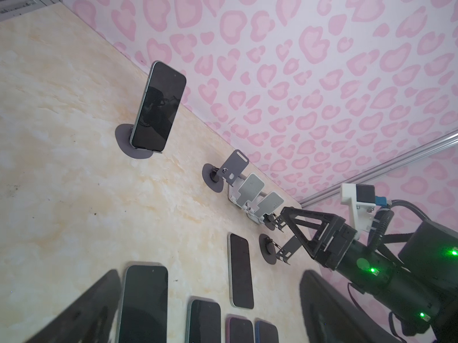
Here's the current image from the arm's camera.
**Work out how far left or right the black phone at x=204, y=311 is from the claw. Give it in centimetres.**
1.1 centimetres to the left

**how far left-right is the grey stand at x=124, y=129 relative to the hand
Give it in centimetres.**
18.2 centimetres to the left

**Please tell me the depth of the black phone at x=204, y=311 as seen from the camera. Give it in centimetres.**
33.4 centimetres

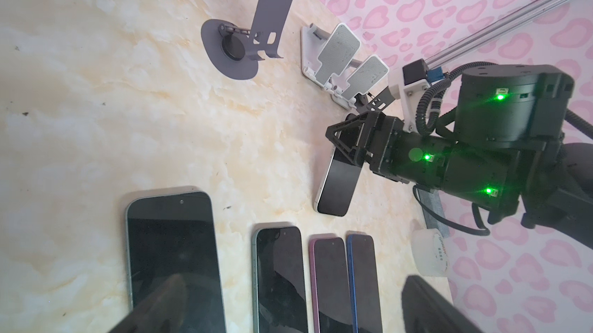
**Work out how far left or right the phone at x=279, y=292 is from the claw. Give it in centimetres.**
1.6 centimetres to the left

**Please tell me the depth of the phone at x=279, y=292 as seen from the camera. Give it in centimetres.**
26.3 centimetres

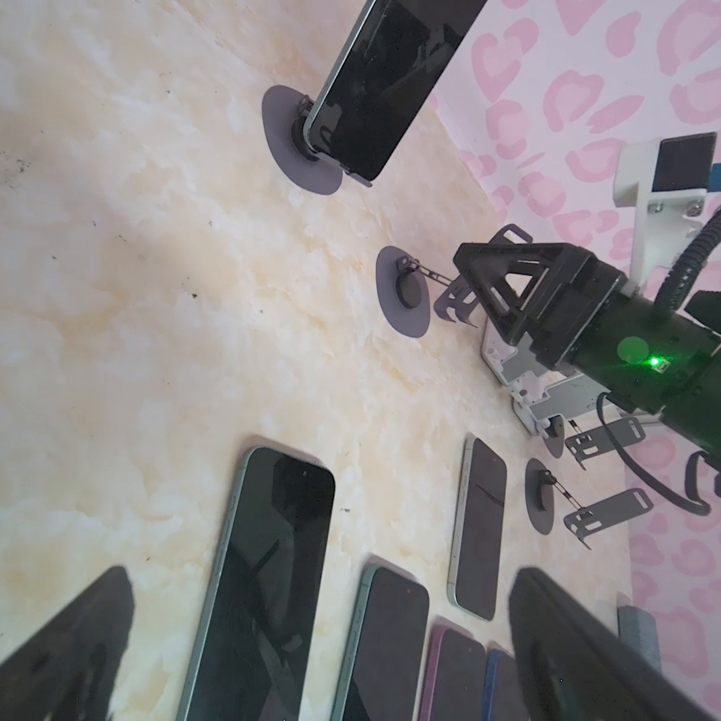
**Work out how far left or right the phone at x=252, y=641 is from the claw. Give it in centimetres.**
3.7 centimetres to the left

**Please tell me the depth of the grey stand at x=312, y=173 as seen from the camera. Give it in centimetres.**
32.8 centimetres

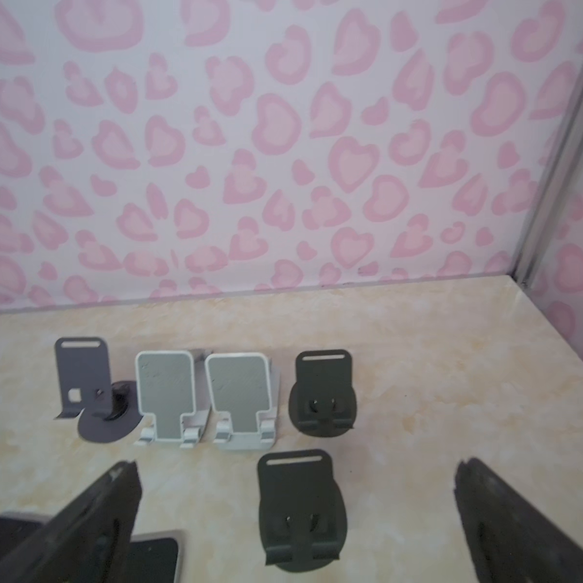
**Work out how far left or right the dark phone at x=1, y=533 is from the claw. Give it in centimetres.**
28.2 centimetres to the left

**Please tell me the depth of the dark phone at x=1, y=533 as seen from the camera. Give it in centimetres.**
31.2 centimetres

